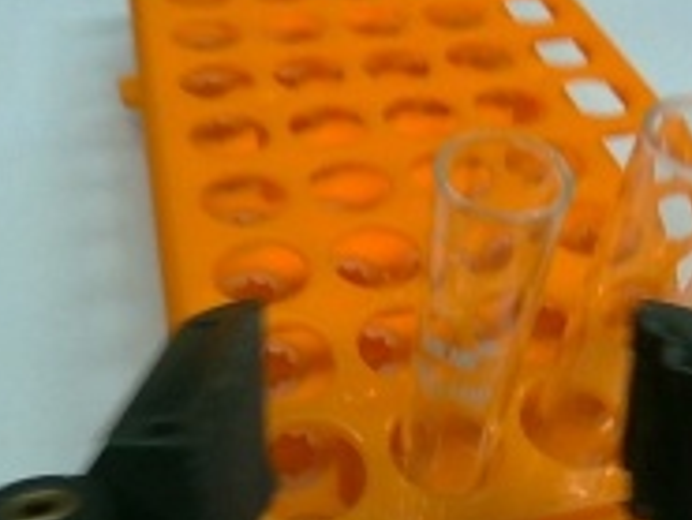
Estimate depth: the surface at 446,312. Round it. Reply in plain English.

Estimated at 4 in.

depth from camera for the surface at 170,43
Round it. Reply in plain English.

That's 9 in.

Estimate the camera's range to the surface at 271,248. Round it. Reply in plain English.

Estimated at 6 in.

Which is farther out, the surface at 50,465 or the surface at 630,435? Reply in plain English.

That's the surface at 50,465.

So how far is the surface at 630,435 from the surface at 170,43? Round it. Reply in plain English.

About 7 in apart.

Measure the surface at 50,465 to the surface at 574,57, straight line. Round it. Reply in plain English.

I'd say 7 in.

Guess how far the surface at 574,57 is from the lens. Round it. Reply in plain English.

I'd say 9 in.

